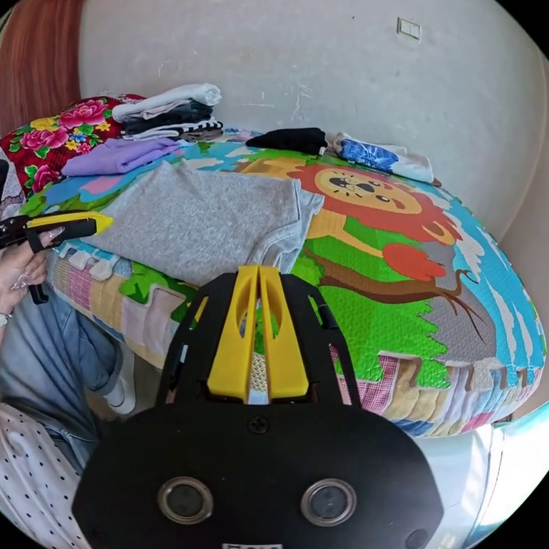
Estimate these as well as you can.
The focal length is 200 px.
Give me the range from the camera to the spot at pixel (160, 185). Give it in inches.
It's roughly 13.7 in from the lens.
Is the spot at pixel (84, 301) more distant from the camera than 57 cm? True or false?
False
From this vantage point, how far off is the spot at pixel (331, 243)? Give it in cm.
Looks like 29.1 cm.
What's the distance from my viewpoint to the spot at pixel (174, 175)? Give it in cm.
Around 37.3 cm.
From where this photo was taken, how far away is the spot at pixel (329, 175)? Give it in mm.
530 mm, roughly.
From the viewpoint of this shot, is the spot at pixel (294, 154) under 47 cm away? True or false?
False
